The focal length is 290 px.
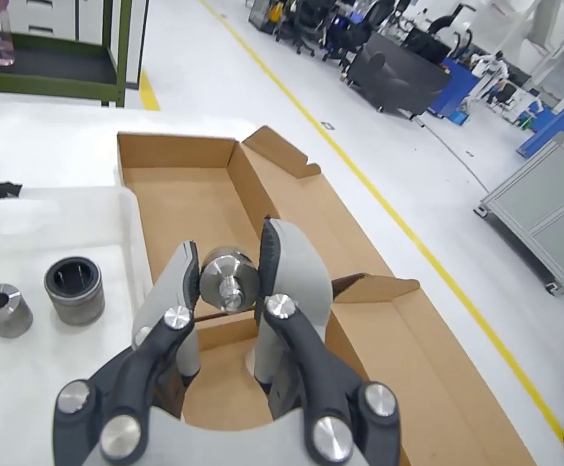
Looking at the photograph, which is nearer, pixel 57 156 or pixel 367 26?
pixel 57 156

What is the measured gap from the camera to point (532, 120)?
623.7 centimetres

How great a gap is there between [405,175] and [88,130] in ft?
8.430

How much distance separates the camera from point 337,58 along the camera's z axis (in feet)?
13.666

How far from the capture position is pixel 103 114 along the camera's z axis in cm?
52.5

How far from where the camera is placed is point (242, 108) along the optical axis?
2.119 meters

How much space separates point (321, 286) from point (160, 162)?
46.5 centimetres

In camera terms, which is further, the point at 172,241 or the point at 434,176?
the point at 434,176

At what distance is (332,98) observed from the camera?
313.3 centimetres

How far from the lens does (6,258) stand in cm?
29.1

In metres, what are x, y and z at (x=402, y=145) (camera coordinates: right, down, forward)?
(1.223, -0.900, 3.105)

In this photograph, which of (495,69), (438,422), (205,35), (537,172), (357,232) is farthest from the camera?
(495,69)

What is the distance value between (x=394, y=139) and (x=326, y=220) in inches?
113.74

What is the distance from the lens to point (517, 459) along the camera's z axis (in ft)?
1.304

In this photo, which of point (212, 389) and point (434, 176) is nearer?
point (212, 389)

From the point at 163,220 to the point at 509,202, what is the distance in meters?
3.127

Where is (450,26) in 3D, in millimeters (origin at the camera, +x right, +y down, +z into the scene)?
(1853, -2264, 3256)

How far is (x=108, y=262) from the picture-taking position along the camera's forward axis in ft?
1.130

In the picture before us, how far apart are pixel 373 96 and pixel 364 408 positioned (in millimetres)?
3995

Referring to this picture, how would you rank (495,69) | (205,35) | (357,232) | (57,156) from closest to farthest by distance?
(57,156)
(357,232)
(205,35)
(495,69)

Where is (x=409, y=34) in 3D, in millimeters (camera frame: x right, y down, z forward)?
(1442, -2257, 3367)

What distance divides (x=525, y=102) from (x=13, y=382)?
819.4 centimetres

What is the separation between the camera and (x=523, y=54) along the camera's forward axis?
541.5cm
